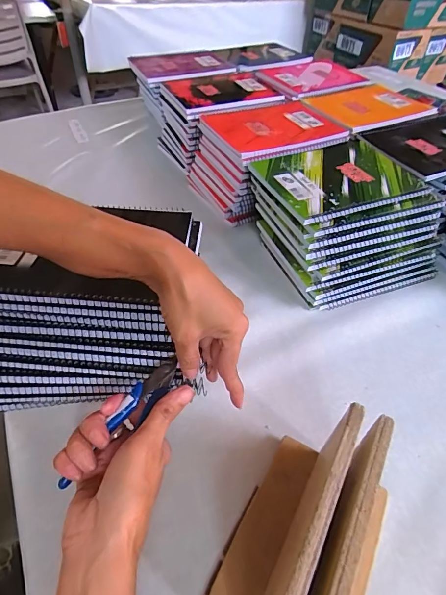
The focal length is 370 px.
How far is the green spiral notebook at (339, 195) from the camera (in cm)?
49.9
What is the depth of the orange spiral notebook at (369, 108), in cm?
68.0
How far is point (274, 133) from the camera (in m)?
0.596
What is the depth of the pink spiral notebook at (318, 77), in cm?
78.0
